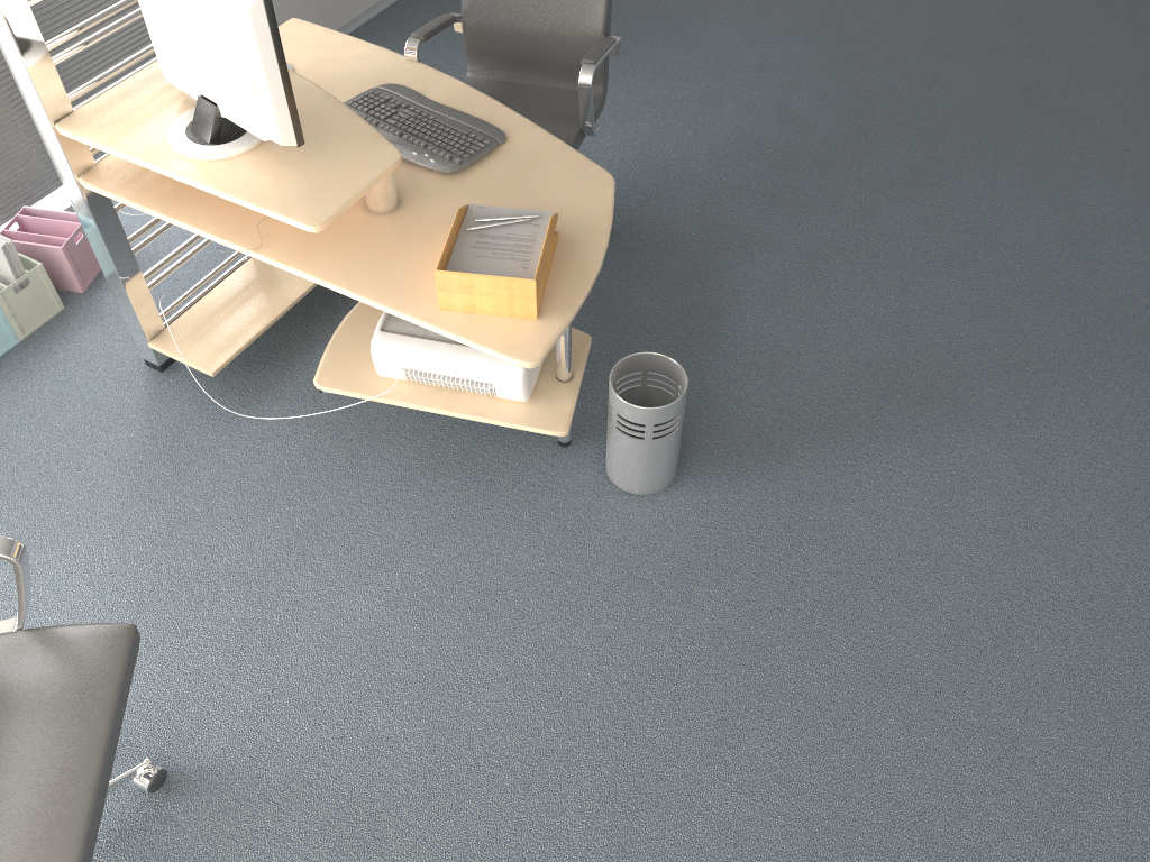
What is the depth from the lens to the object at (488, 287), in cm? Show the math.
Opposite edges: (437, 286), (555, 250)
Actual size across the view ≈ 29.0 cm
Size in pixels = √((555 − 437)² + (286 − 250)²) = 123 px
Focal length ≈ 1000 px
Distance = focal length × actual size ÷ size in pixels = 1000 × 29.0 ÷ 123 = 235.8 cm
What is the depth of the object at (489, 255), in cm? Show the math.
Opposite edges: (446, 246), (554, 246)
Actual size across the view ≈ 25.1 cm
Size in pixels = 554 − 446 = 108 px
Distance = focal length × actual size ÷ size in pixels = 1000 × 25.1 ÷ 108 = 232.4 cm
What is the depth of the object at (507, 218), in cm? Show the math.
Opposite edges: (474, 221), (541, 217)
Actual size across the view ≈ 15.9 cm
Size in pixels = √((541 − 474)² + (221 − 217)²) = 67 px
Distance = focal length × actual size ÷ size in pixels = 1000 × 15.9 ÷ 67 = 237.3 cm
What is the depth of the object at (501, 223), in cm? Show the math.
Opposite edges: (465, 227), (538, 216)
Actual size across the view ≈ 17.5 cm
Size in pixels = √((538 − 465)² + (227 − 216)²) = 74 px
Distance = focal length × actual size ÷ size in pixels = 1000 × 17.5 ÷ 74 = 236.5 cm
